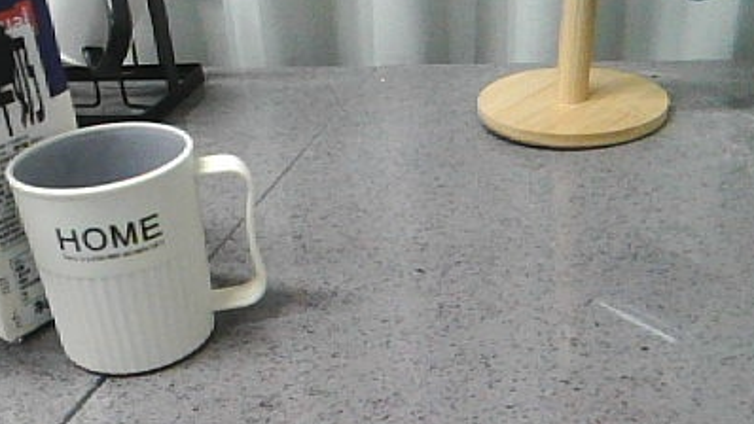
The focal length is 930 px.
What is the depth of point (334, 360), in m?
0.428
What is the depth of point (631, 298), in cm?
44.6
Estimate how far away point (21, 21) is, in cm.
41.6
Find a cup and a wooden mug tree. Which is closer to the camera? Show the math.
Cup: pixel (105, 194), depth ≈ 38.2 cm
Wooden mug tree: pixel (569, 106), depth ≈ 63.4 cm
Depths: 38.2 < 63.4
Closer: cup
